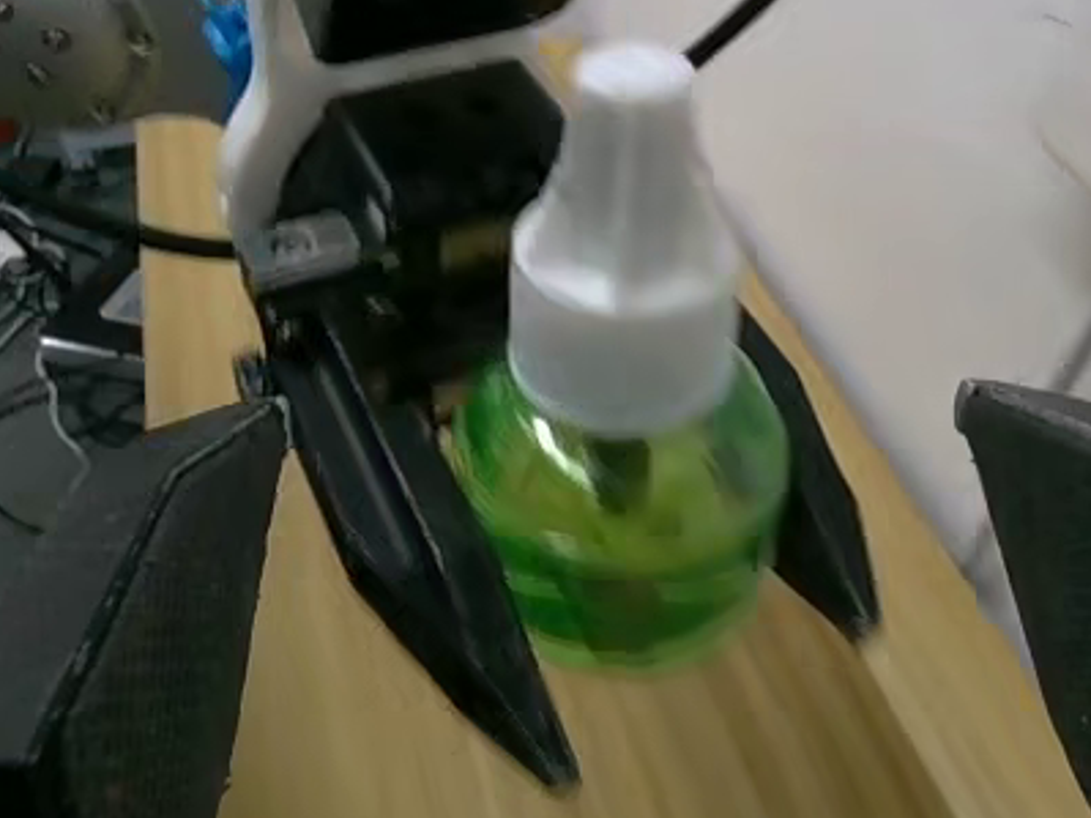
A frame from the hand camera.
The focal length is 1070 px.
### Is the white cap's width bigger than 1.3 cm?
yes

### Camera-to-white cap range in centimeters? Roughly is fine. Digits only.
11

